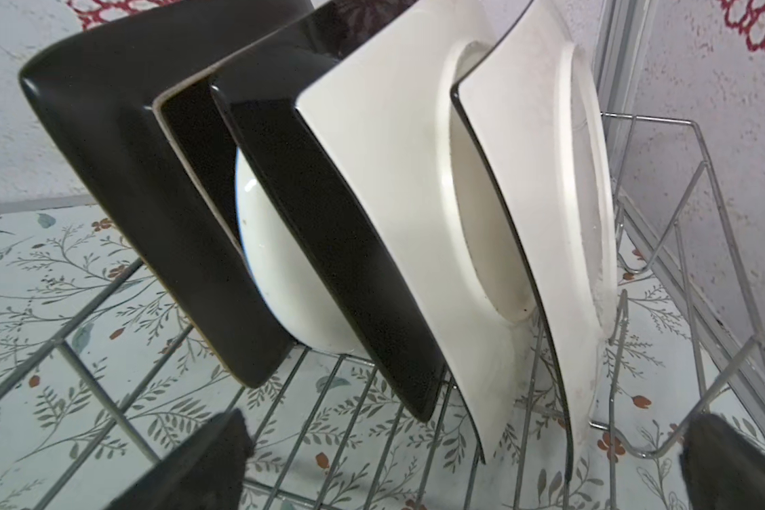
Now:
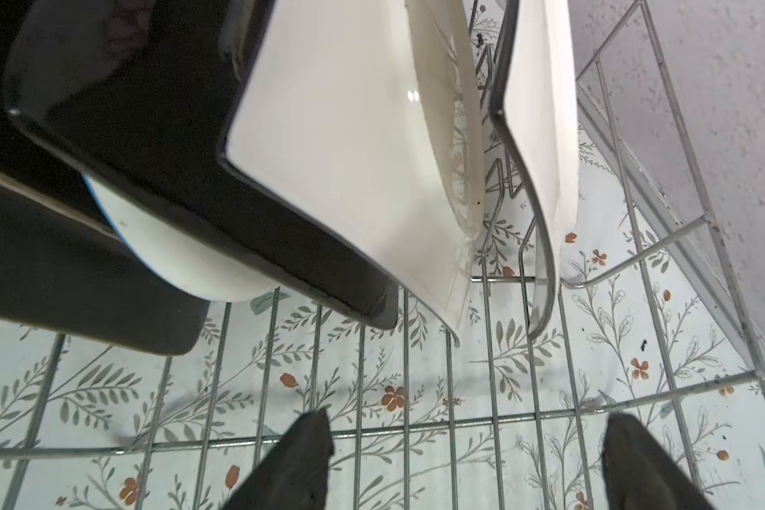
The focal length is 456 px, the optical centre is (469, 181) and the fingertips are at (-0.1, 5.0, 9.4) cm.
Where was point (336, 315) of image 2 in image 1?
[384, 410]
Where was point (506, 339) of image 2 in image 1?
[548, 492]
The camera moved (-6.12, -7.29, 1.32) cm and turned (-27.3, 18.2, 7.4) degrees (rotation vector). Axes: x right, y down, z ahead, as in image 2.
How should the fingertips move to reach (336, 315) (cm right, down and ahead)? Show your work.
Match in image 1: (384, 410)
Lens distortion: small
With the camera's turn undone = (384, 410) rotated by (27.3, -18.2, -7.4) degrees = (255, 203)
Shift in y = 203 − 315 = -112 px
Pixels from centre = 203 − 181 = 22 px
Depth = (focal length × move down − pixels from centre × move ahead) ÷ shift = (456 × (-7.29) − 22 × 1.32) ÷ (-112) = (-3324.24 − 29.04) ÷ (-112) = -3353.28 ÷ (-112) = 29.9 cm
Right of the camera ≈ -8.7 cm
Down from the camera ≈ 8.3 cm
Offset = (right, down, depth) − fingertips = (-8.7, 8.3, 29.9) − (-0.1, 5.0, 9.4) = (-8.6, 3.3, 20.5) cm
Between the fingers? no
